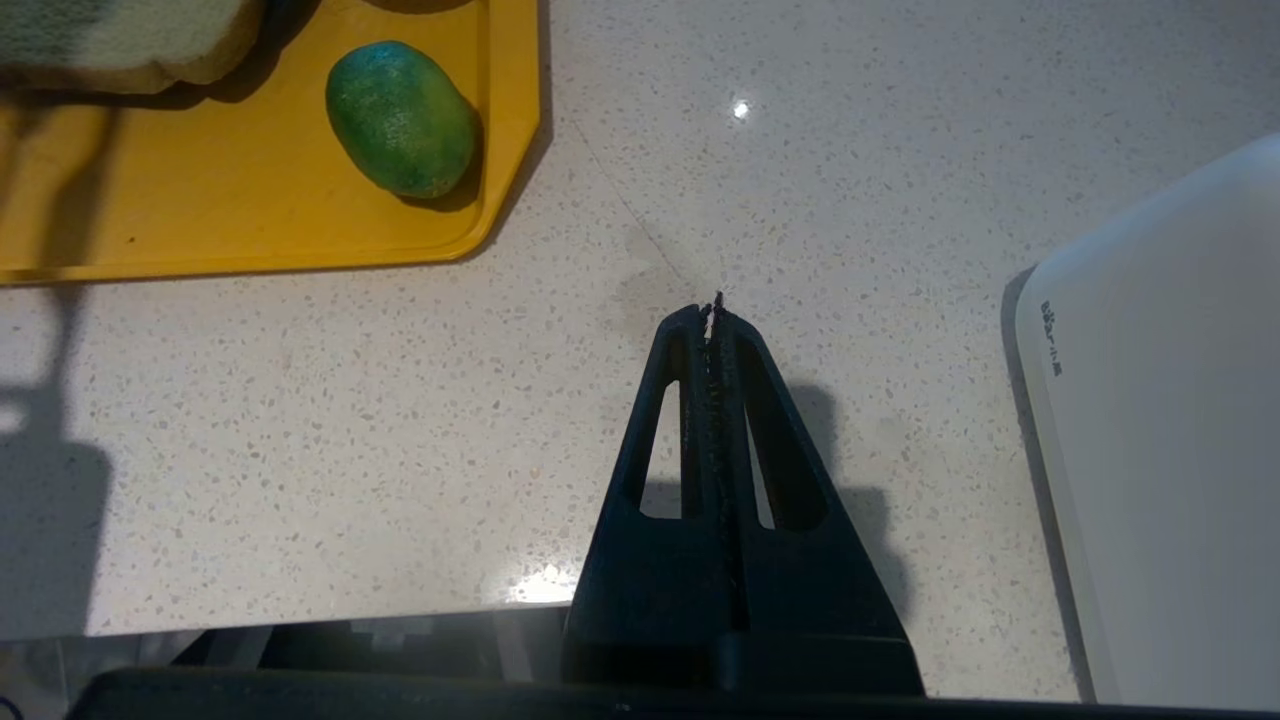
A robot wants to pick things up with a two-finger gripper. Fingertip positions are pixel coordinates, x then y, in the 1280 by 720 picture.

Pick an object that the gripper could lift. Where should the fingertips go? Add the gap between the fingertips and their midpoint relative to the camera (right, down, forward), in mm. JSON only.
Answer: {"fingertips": [[330, 169], [485, 95]], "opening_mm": 83, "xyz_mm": [-114, -113, 309]}

